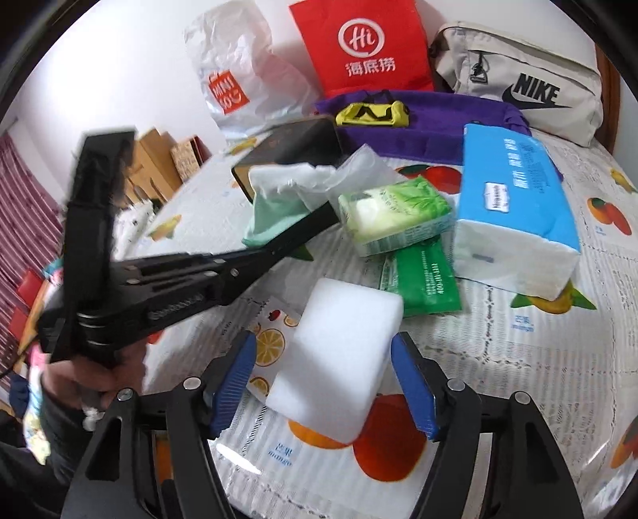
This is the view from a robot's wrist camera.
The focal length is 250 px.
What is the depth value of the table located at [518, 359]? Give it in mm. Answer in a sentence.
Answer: The distance between the lens and the table located at [518, 359] is 110 millimeters.
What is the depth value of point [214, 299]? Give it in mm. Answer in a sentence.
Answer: The distance between the lens and point [214, 299] is 140 millimeters.
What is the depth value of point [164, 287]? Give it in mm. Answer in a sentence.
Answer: The distance between the lens and point [164, 287] is 118 millimeters.
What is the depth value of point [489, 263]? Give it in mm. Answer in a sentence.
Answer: The distance between the lens and point [489, 263] is 132 millimeters.
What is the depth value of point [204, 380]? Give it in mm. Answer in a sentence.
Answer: The distance between the lens and point [204, 380] is 75 millimeters.
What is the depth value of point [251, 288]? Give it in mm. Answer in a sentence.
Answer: The distance between the lens and point [251, 288] is 207 millimeters.
